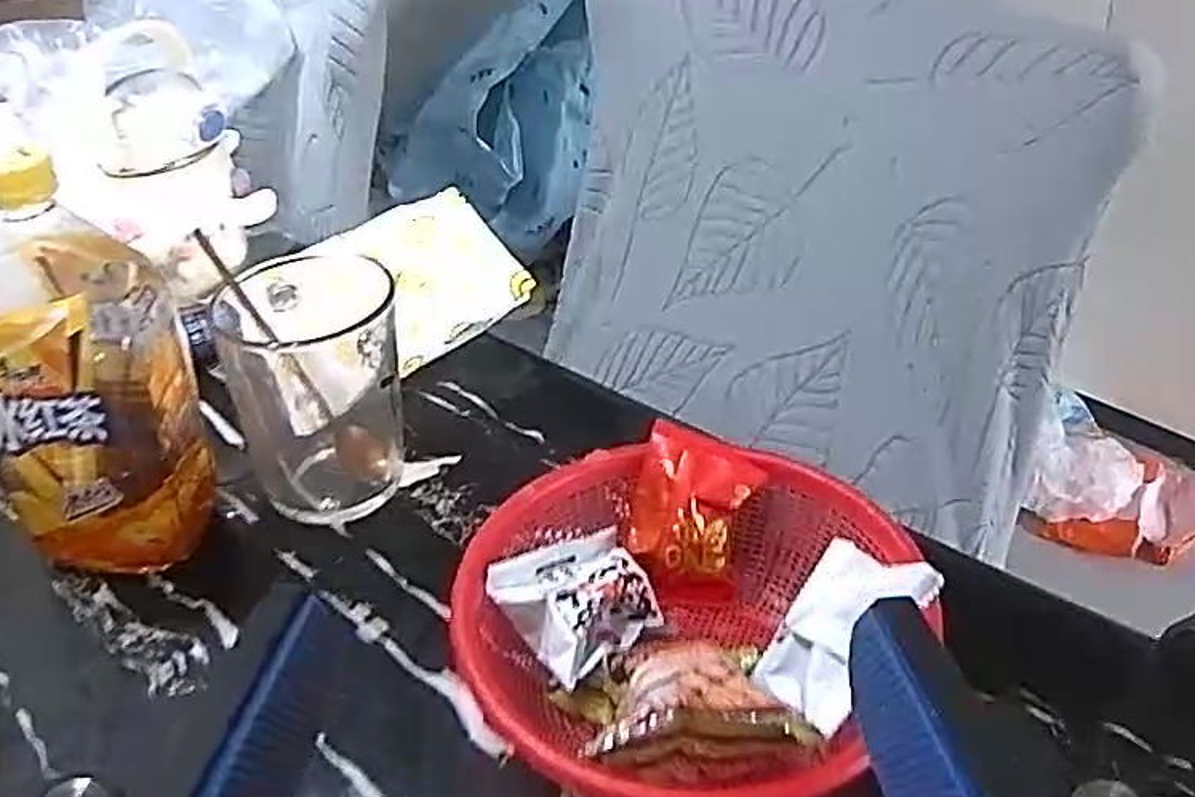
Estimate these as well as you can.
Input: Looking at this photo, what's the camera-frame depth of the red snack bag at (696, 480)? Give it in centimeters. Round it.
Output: 40 cm.
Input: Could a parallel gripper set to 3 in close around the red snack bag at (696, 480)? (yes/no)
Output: Yes.
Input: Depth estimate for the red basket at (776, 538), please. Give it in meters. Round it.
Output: 0.41 m.
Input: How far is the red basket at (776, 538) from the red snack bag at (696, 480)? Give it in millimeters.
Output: 46 mm.
